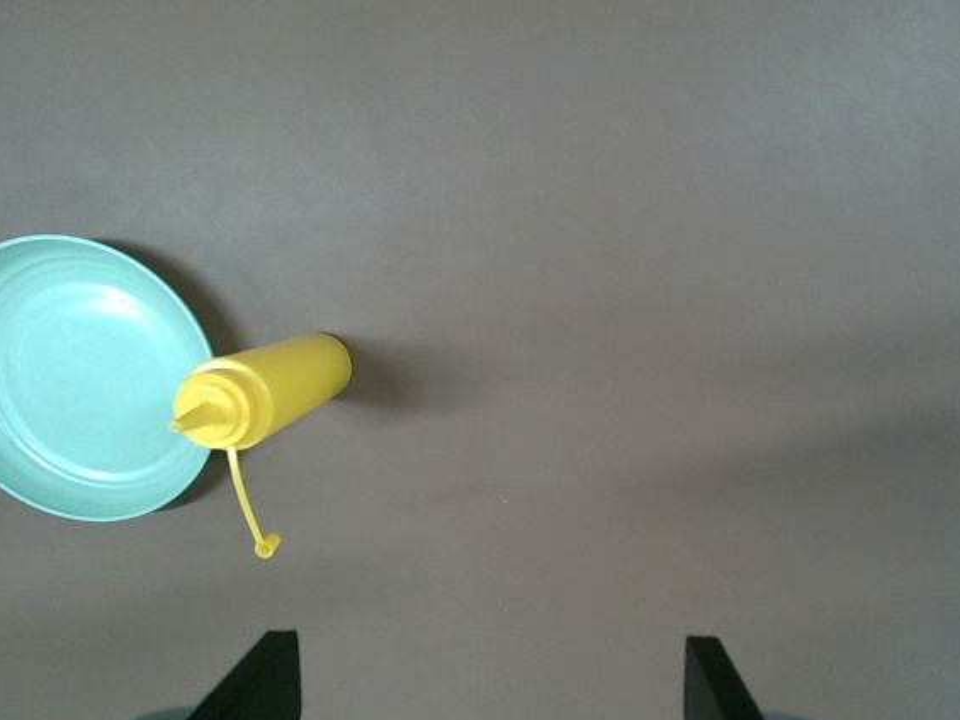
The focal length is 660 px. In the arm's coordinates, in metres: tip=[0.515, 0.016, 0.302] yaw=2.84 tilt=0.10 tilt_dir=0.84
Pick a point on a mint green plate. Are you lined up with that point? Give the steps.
Mint green plate: pixel (97, 343)
Spot straight below the gripper: (539, 406)
Offset right in the picture ≈ -0.308 m
Offset up in the picture ≈ 0.049 m
Picture right, in the arm's axes = (cos(yaw), sin(yaw)) = (cos(2.84), sin(2.84)) = (-0.955, 0.297)
Picture up, in the arm's axes = (-sin(yaw), cos(yaw)) = (-0.297, -0.955)
Move = offset right · picture right + offset up · picture up = -0.308 · (-0.955, 0.297) + 0.049 · (-0.297, -0.955) = (0.280, -0.138) m
Goal = tip + move = (0.515, 0.016) + (0.280, -0.138) = (0.795, -0.122) m
Length of the move = √(0.280² + (-0.138)²) = 0.312 m
Lined up (within 0.02 m)? 0.312 ≥ 0.02, so no
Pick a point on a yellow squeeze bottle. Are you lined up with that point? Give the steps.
Yellow squeeze bottle: pixel (237, 398)
Spot straight below the gripper: (539, 406)
Offset right in the picture ≈ -0.138 m
Offset up in the picture ≈ 0.036 m
Picture right, in the arm's axes = (cos(yaw), sin(yaw)) = (cos(2.84), sin(2.84)) = (-0.955, 0.297)
Picture up, in the arm's axes = (-sin(yaw), cos(yaw)) = (-0.297, -0.955)
Move = offset right · picture right + offset up · picture up = -0.138 · (-0.955, 0.297) + 0.036 · (-0.297, -0.955) = (0.121, -0.075) m
Goal = tip + move = (0.515, 0.016) + (0.121, -0.075) = (0.636, -0.059) m
Length of the move = √(0.121² + (-0.075)²) = 0.142 m
Lined up (within 0.02 m)? 0.142 ≥ 0.02, so no
